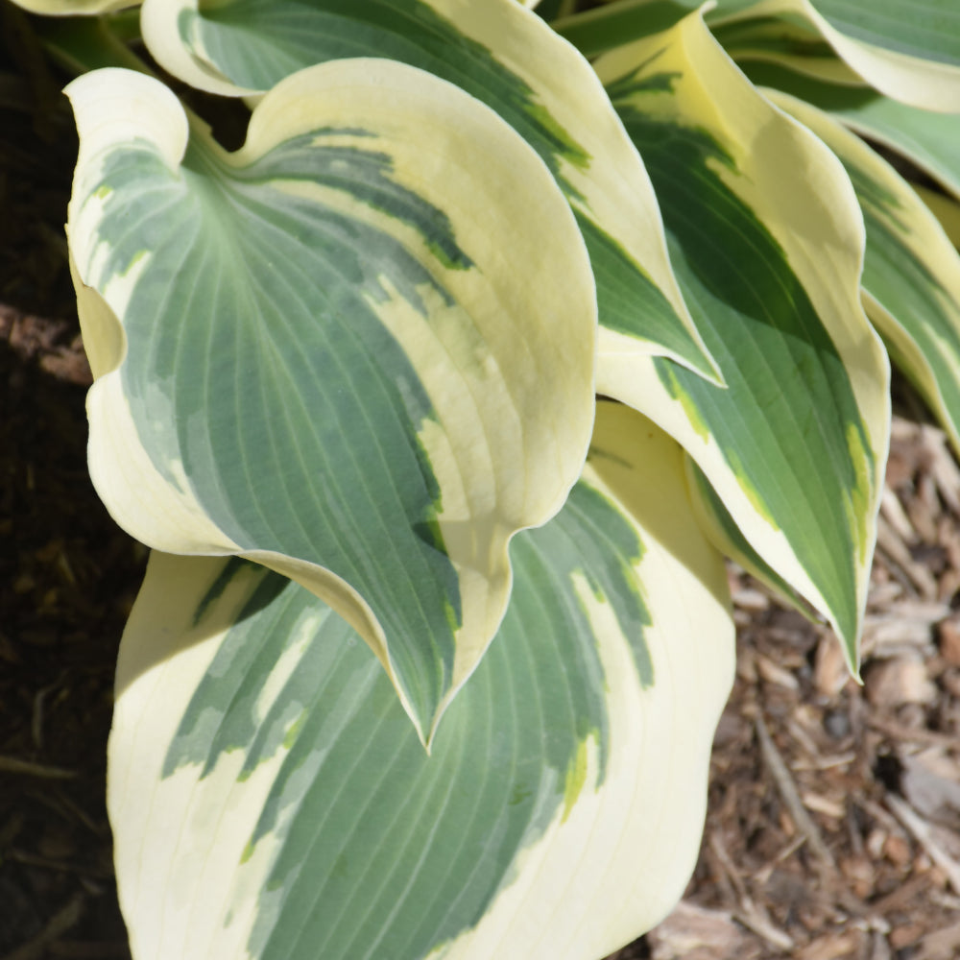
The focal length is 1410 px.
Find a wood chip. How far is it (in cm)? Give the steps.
Location: (899, 683)
Edges: (864, 681), (935, 686)
Span in the image = sqrt((935 - 864)**2 + (686 - 681)**2) = 71 px
Real span ~ 2.4 cm
Depth = focal length * real span / span in the image = 1410 * 2.4 / 71 = 47.7 cm
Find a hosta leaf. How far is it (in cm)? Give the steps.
Location: (338, 348)
Edges: (136, 74), (496, 626)
Span in the image = sqrt((496 - 136)**2 + (626 - 74)**2) = 659 px
Real span ~ 14.6 cm
Depth = focal length * real span / span in the image = 1410 * 14.6 / 659 = 31.2 cm
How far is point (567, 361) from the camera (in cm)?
29.8
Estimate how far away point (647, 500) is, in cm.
40.8
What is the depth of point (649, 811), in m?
0.38
